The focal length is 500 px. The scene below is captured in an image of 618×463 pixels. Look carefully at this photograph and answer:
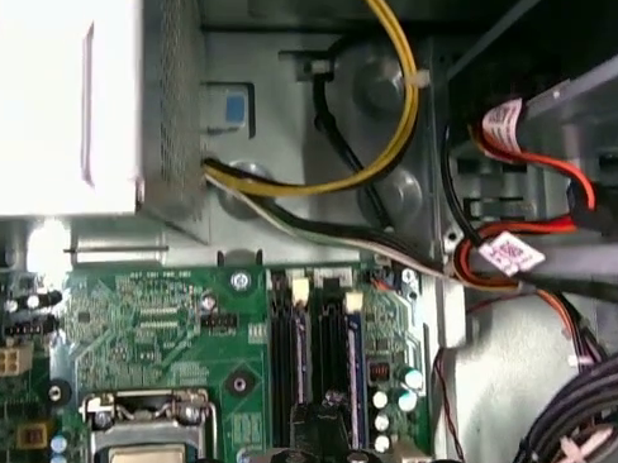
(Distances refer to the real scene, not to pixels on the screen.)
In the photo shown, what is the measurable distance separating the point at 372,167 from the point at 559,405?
104 mm

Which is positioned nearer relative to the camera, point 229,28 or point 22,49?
point 22,49

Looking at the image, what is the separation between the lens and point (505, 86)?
16.9cm

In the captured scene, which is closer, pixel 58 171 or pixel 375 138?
pixel 58 171

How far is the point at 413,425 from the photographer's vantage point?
212mm

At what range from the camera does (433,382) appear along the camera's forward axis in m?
0.23

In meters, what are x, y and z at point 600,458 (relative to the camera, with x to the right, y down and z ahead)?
(0.095, 0.074, 0.166)

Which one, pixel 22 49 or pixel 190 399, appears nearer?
pixel 22 49

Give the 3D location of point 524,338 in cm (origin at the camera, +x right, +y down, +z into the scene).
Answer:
(10.3, 5.1, 24.4)

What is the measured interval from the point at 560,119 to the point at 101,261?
183mm

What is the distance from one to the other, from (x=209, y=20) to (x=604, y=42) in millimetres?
156

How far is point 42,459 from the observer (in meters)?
0.19

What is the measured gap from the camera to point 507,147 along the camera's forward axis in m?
0.17

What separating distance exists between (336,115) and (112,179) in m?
0.17

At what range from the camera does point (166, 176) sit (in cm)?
9.8

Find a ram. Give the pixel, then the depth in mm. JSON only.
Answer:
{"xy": [355, 354], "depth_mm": 197}

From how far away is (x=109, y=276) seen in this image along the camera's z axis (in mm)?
205

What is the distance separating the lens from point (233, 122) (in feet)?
0.74
